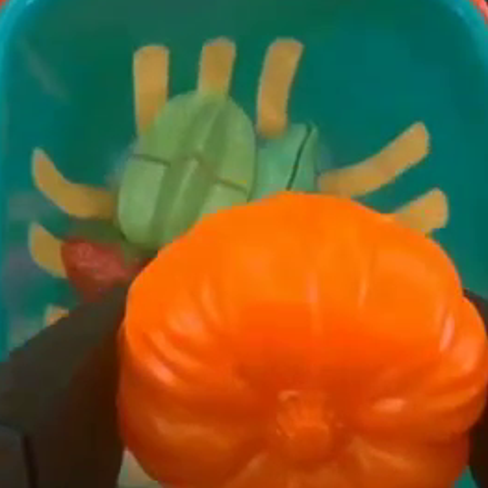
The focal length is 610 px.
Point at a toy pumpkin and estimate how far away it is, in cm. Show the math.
Location: (310, 353)
Edge pixels: (120, 339), (482, 403)
Apparent size = sqrt((482 - 120)^2 + (403 - 339)^2) = 368 px
True size ≈ 4.9 cm
Depth = focal length * true size / apparent size = 610 * 4.9 / 368 = 8.1 cm
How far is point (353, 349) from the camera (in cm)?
7.7
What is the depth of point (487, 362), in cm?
7.9
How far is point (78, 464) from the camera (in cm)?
7.7
